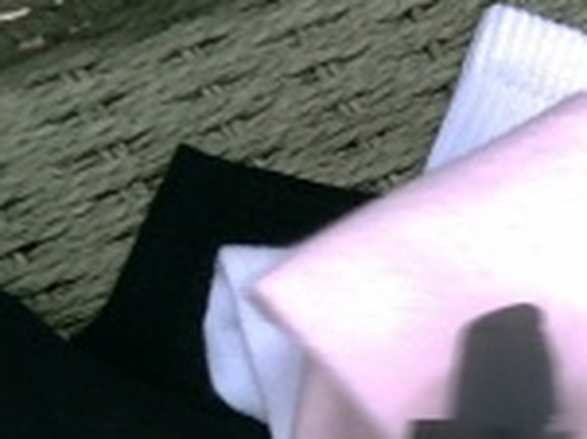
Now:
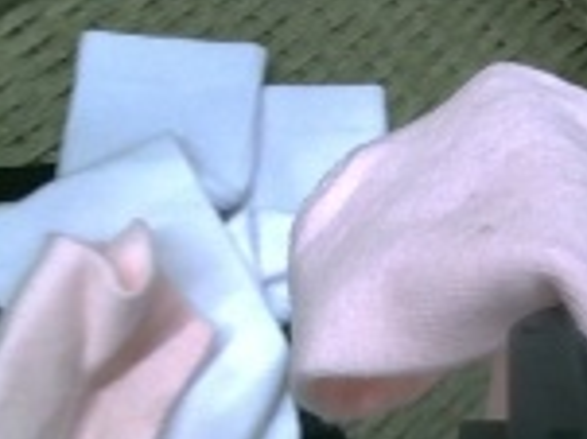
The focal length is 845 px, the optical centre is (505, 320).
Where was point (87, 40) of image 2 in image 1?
[491, 19]
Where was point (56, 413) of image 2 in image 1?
out of view
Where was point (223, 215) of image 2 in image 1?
out of view
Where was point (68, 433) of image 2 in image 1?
out of view
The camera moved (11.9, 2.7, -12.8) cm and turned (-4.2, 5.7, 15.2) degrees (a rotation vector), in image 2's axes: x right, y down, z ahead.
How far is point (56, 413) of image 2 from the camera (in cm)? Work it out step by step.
Same point in image 1: out of view, so can't triangulate
Estimated depth ≈ 25.5 cm
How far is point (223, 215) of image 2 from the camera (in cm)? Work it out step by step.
Same point in image 1: out of view, so can't triangulate
Estimated depth ≈ 31.2 cm
